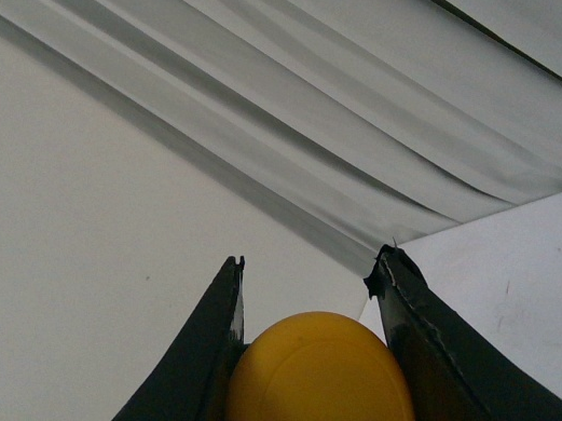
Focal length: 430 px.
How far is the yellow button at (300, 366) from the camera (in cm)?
8.0
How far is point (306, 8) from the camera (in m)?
0.460
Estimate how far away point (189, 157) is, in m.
0.905
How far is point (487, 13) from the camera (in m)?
0.380
